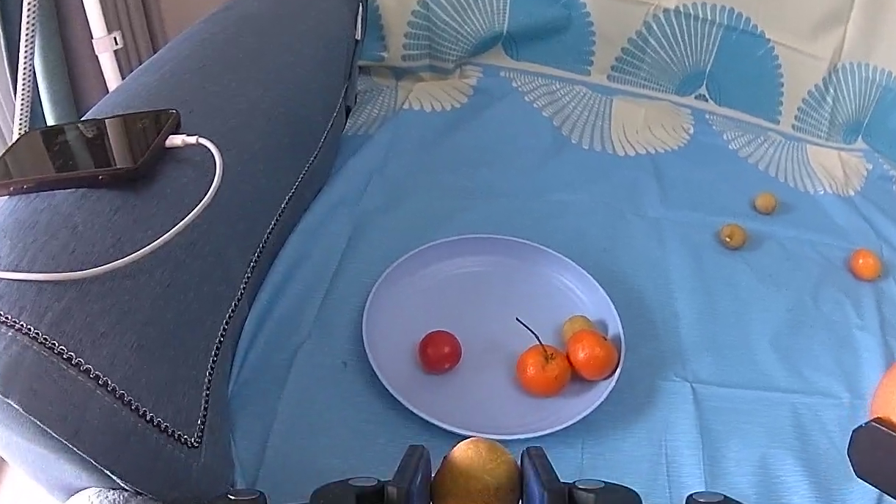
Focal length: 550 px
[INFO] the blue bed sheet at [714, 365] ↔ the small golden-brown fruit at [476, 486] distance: 0.358 meters
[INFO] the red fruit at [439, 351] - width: 0.033 meters
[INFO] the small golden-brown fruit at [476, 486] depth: 0.128 meters
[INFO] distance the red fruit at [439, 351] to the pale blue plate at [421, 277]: 0.086 meters
